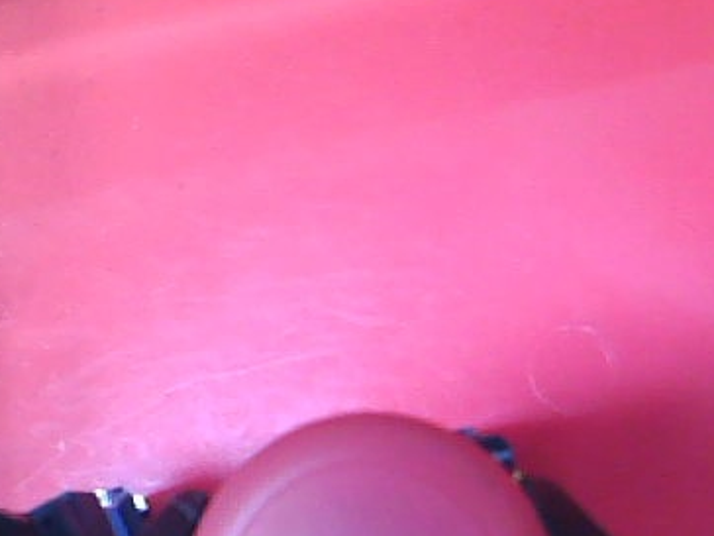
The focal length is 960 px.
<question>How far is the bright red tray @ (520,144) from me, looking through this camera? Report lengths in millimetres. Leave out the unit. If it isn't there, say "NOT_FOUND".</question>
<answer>188</answer>
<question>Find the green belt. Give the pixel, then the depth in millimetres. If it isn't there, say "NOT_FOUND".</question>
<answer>NOT_FOUND</answer>
